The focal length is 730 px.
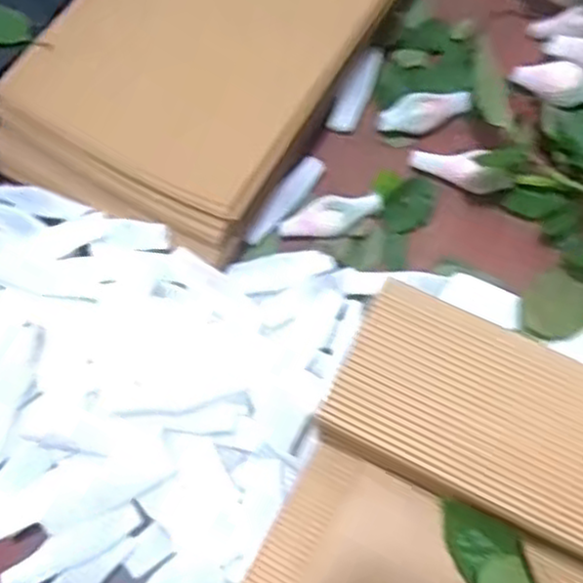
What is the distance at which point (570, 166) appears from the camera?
595mm

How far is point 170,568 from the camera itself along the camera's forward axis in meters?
0.500

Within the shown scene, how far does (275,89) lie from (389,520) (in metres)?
0.424

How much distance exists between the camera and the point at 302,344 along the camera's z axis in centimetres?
52.5

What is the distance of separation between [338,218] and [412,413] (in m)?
0.246

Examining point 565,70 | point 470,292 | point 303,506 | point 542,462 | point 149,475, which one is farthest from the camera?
point 565,70

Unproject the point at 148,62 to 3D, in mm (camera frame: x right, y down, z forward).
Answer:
(-115, -186, 604)

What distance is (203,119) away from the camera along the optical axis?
25.64 inches

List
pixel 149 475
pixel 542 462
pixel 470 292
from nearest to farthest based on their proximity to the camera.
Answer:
pixel 542 462 < pixel 149 475 < pixel 470 292

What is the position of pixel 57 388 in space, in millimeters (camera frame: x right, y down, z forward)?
(-164, 68, 535)

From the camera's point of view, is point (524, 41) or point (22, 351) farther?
point (524, 41)

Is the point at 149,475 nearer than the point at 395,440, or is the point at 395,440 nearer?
the point at 395,440

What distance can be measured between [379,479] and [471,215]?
275mm

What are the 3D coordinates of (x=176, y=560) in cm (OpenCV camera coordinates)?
(-7.5, 17.8, 50.1)

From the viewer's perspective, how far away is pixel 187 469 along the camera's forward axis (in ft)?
1.629

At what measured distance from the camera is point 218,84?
25.42 inches

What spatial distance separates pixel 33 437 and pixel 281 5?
16.23 inches

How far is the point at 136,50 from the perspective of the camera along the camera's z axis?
0.596 metres

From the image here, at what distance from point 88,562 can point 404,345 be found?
0.278m

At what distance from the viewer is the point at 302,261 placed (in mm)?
567

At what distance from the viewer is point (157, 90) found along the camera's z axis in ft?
2.023

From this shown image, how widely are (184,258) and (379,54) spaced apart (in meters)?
0.266

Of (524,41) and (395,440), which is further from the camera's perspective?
(524,41)
